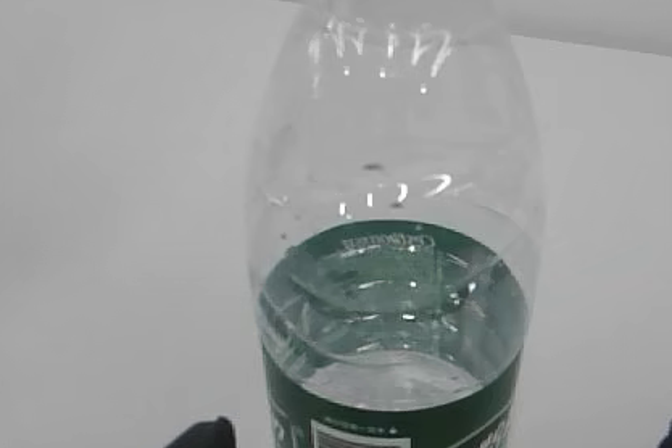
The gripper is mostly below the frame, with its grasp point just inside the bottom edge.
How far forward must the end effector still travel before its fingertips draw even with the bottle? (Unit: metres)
~0.217 m.
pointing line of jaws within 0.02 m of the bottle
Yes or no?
No.
